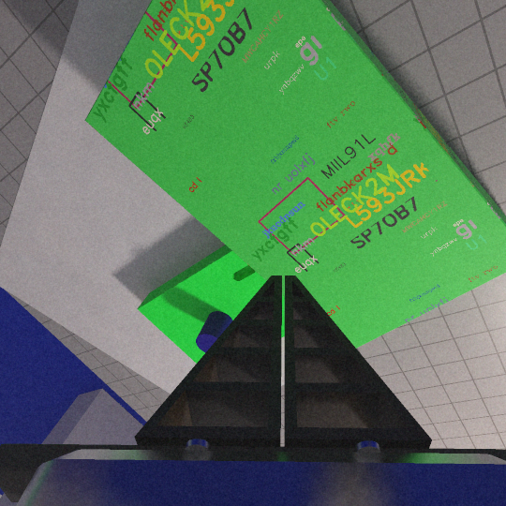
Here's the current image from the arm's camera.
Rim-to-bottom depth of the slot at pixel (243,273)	0.9 cm
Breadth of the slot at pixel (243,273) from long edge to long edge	0.9 cm
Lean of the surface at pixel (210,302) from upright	90°
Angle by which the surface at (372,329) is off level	0°
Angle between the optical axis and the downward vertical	37°
